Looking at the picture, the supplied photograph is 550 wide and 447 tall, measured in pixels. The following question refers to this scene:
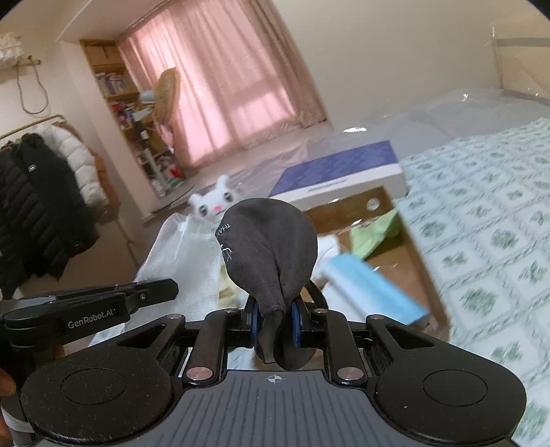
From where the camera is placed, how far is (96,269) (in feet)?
4.40

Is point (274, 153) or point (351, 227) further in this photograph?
point (274, 153)

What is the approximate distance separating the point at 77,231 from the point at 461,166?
137.1 cm

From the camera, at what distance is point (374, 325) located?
0.264ft

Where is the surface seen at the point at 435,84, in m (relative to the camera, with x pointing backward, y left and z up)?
(-1.026, -0.895, 0.855)

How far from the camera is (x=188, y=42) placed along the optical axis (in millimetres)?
1652

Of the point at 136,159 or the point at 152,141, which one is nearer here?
the point at 136,159

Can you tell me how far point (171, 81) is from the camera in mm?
1432

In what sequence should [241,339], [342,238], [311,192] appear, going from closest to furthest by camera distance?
[241,339] < [342,238] < [311,192]

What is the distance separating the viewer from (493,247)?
11.13 inches

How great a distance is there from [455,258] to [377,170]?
289 mm

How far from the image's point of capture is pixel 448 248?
13.20 inches

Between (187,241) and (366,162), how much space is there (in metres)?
0.51

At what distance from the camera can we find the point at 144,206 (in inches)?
70.18

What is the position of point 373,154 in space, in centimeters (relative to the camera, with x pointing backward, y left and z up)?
(-62.0, -26.3, 22.0)

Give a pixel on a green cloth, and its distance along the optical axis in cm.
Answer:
(374,230), 40.0 cm

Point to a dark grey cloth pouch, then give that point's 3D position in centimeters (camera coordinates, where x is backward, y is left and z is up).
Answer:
(268, 248), at (-13.6, 0.3, -0.5)

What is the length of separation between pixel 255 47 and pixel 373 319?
7.315 feet

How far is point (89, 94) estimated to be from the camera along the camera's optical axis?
4.407 ft

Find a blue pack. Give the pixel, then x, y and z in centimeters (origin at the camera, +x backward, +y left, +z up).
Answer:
[371,285], at (-32.5, -13.1, -6.4)
